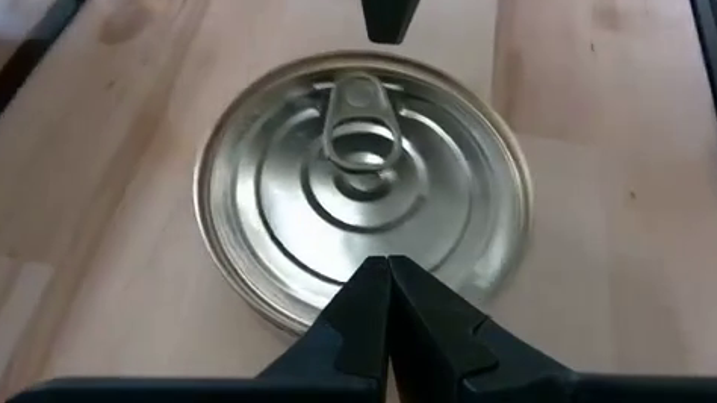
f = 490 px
1. what depth is the spot at 106,312 at
I need it in centimetres.
14.5 centimeters
2. What is the depth value of the spot at 395,64? I need it in centimetres.
14.0 centimeters
3. Estimate how far from the lens the spot at 685,365 is. I need it in centimetres.
15.4 centimeters
4. If I'm looking through this camera, how far away is the spot at 563,167? I need it in centimetres.
18.5 centimeters
5. Give the 3D distance separating the spot at 649,281 and the spot at 563,167. I need it in centimetres.
4.9 centimeters
6. Which one's further back, the spot at 211,41 or the spot at 649,281?
the spot at 211,41
7. Estimate the camera's range to the spot at 610,237. I need it in centimetres.
17.3 centimeters
8. Measure the spot at 211,41 to the spot at 610,237, straight line. I need it in centimetres.
17.0 centimeters
